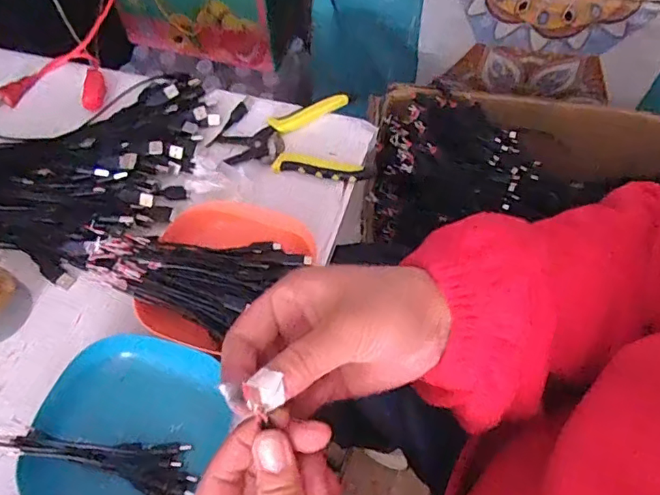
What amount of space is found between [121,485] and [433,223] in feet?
1.299

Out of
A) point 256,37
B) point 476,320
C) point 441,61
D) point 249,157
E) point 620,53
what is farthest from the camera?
point 256,37

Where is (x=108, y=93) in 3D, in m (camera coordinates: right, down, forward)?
(-0.249, -0.173, 0.599)

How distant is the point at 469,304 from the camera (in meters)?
0.277

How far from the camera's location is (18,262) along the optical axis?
48.7cm

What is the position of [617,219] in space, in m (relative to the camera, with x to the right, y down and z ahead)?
(0.185, -0.018, 0.344)

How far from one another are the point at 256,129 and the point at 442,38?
0.339 metres

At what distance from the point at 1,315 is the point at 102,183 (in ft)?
0.479

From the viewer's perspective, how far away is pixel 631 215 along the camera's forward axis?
34.8cm

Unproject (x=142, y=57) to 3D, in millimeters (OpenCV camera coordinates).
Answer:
(-369, -375, 1054)

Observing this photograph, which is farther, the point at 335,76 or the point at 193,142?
the point at 335,76

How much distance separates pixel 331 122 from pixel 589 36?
15.04 inches

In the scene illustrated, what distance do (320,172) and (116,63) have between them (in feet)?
2.365

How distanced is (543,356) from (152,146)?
16.30 inches

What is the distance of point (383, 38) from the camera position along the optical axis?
76.3cm

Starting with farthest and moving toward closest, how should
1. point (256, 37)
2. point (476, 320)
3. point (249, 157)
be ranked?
point (256, 37) → point (249, 157) → point (476, 320)

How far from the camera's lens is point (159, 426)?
1.327 ft

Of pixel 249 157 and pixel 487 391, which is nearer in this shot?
pixel 487 391

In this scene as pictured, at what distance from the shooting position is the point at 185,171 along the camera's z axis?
54.3cm

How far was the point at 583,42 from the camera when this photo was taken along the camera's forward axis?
27.38 inches

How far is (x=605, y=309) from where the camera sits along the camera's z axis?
0.318 m

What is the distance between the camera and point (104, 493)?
370mm

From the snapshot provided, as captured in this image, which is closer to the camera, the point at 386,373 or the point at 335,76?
the point at 386,373
